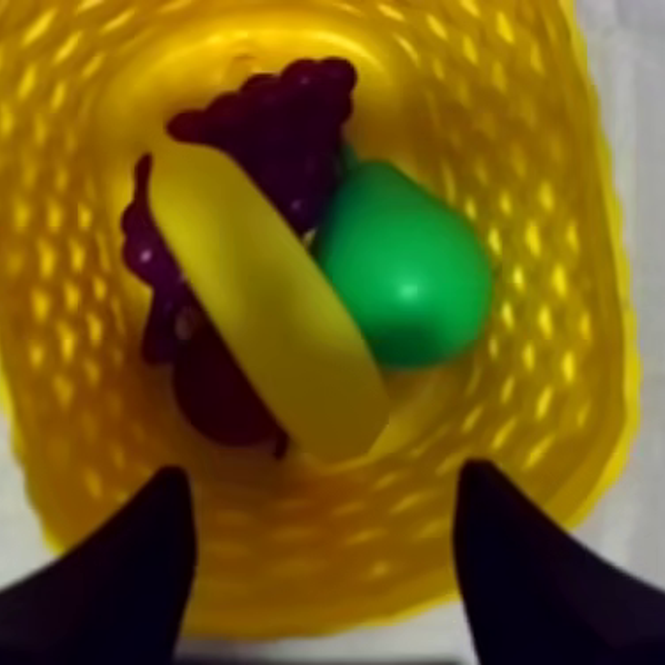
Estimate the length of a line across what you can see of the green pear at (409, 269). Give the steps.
True size ≈ 8.1 cm
Edges: (347, 169), (462, 354)
Apparent size = √((462 − 347)² + (354 − 169)²) = 218 px
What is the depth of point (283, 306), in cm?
19.4
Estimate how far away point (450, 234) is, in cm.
23.5
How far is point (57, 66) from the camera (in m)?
0.201
